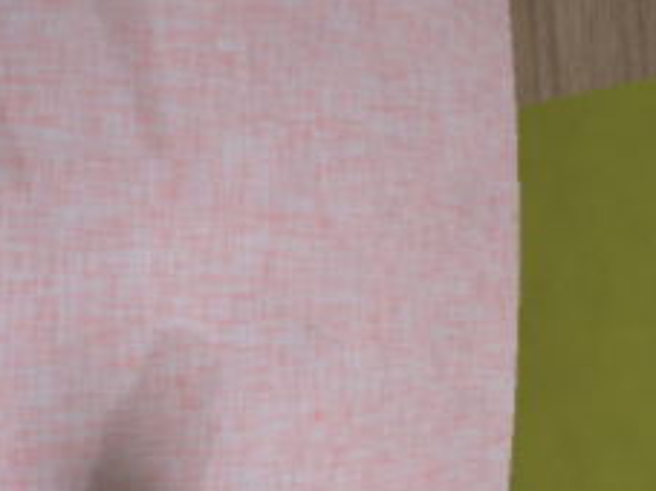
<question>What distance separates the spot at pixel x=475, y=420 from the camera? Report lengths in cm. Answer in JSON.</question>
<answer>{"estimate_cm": 38.1}</answer>
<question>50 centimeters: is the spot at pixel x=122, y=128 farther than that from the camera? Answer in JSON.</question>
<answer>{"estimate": false}</answer>
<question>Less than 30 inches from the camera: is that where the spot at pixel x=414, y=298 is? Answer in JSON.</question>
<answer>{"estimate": true}</answer>
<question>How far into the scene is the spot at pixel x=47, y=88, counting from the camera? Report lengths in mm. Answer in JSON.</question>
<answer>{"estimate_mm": 275}</answer>
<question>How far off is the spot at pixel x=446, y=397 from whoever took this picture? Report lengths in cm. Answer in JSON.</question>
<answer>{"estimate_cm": 37.1}</answer>
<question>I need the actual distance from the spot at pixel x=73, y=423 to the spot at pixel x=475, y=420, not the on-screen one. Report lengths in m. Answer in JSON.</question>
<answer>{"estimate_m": 0.198}</answer>
